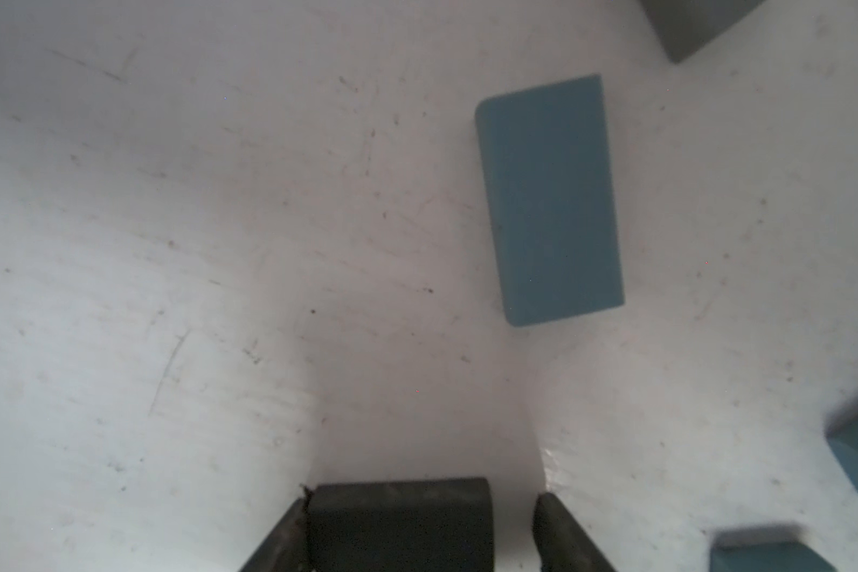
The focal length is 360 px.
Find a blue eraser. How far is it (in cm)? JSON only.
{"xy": [539, 128], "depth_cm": 7.1}
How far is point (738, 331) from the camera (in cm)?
8.7
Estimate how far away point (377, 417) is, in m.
0.092
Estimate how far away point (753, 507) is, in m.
0.095
